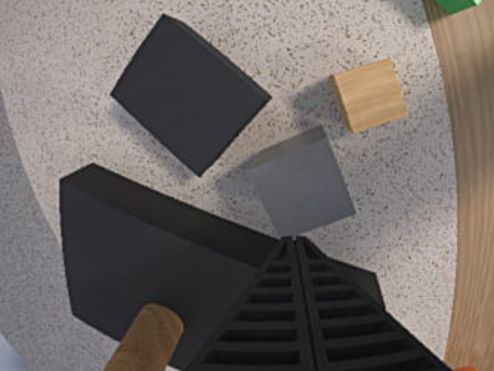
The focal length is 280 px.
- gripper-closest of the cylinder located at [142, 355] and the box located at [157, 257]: The box
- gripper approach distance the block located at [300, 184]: 5.0 cm
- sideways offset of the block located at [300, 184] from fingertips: 0.8 cm right
